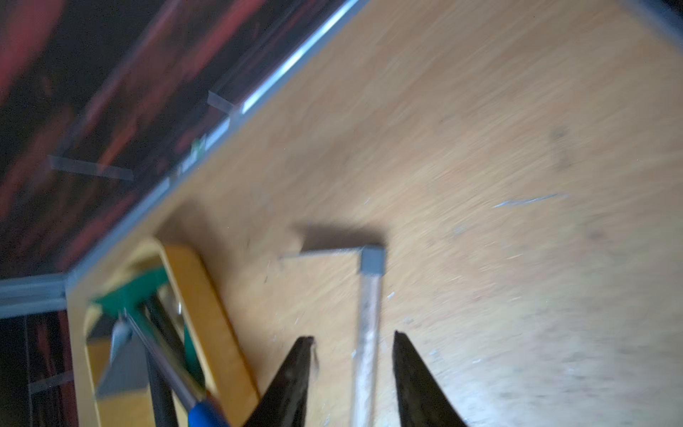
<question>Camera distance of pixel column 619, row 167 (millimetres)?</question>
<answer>Seen from the camera, pixel column 619, row 167 lies at a depth of 230 millimetres.</answer>
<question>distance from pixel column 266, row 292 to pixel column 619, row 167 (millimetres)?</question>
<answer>As the crow flies, pixel column 266, row 292 to pixel column 619, row 167 is 438 millimetres.</answer>
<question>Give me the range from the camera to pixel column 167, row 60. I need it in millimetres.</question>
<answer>The estimated depth of pixel column 167, row 60 from the camera is 334 millimetres.</answer>
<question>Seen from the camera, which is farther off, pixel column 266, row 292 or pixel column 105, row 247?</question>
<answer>In this photo, of pixel column 266, row 292 and pixel column 105, row 247, the more distant one is pixel column 105, row 247.</answer>
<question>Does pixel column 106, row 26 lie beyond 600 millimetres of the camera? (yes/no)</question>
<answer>no</answer>
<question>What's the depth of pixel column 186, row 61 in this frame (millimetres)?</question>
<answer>In camera coordinates, pixel column 186, row 61 has a depth of 347 millimetres.</answer>
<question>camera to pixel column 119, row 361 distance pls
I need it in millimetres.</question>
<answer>In this image, the depth of pixel column 119, row 361 is roughly 394 millimetres.</answer>
